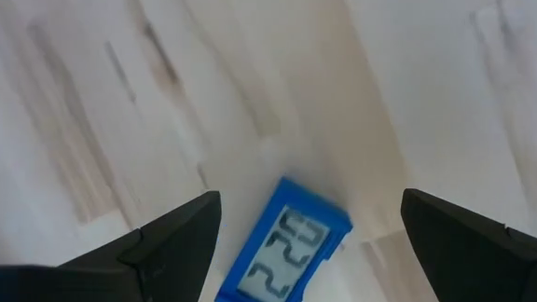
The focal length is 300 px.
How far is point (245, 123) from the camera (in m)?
0.14
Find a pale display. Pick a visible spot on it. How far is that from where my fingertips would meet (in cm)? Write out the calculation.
Where the fingertips would meet: pixel (316, 204), depth ≈ 11.0 cm
Pale display: pixel (282, 259), depth ≈ 13.2 cm
Ahead = object depth − fingertip depth = 13.2 − 11.0 = 2.2 cm
Right of the fingertips ≈ -1.3 cm
Down from the fingertips ≈ 2.8 cm
Total distance = √(ahead² + right² + down²) = √(2.2² + (-1.3)² + 2.8²) = 3.8 cm
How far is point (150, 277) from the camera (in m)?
0.06
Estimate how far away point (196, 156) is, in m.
0.14
